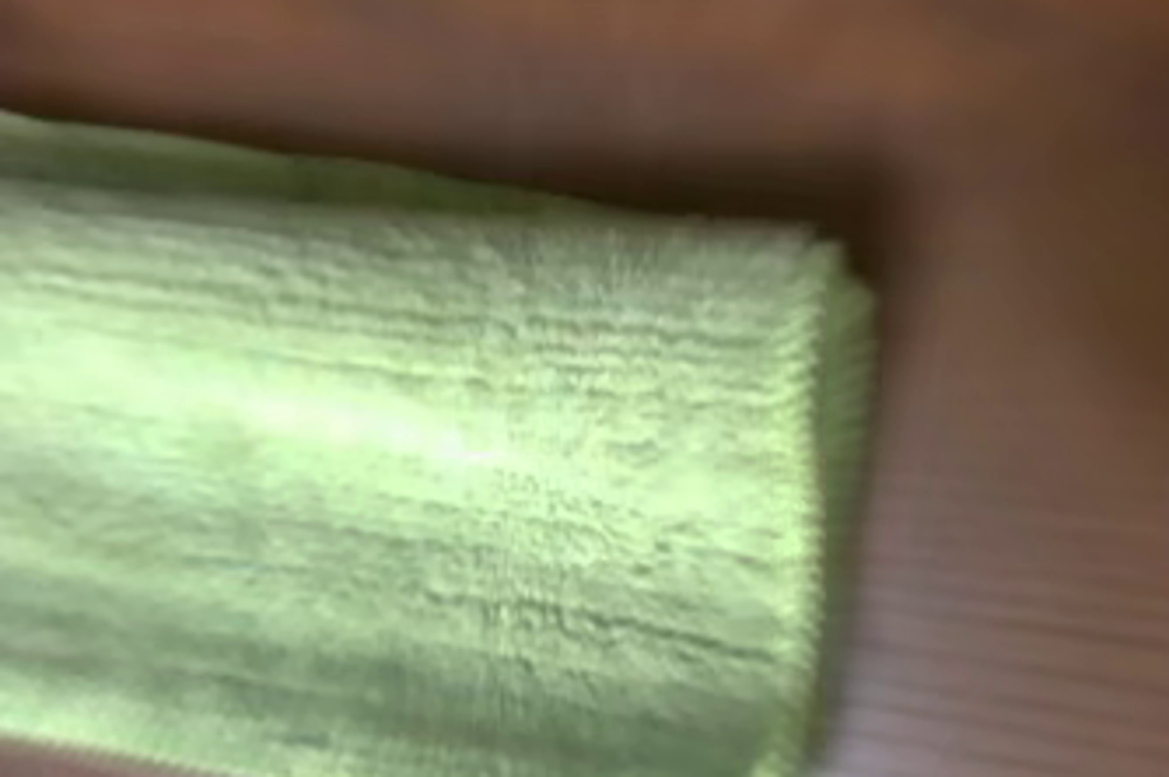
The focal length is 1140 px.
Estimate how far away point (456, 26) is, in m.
0.170
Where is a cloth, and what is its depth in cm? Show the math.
Location: (166, 449)
Endpoints: (152, 761), (243, 152)
Size in pixels = √((243 − 152)² + (761 − 152)²) = 616 px
Physical size ≈ 10.9 cm
Distance = focal length × physical size ÷ size in pixels = 1140 × 10.9 ÷ 616 = 20.2 cm
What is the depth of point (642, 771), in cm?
18.5
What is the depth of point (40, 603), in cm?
20.5
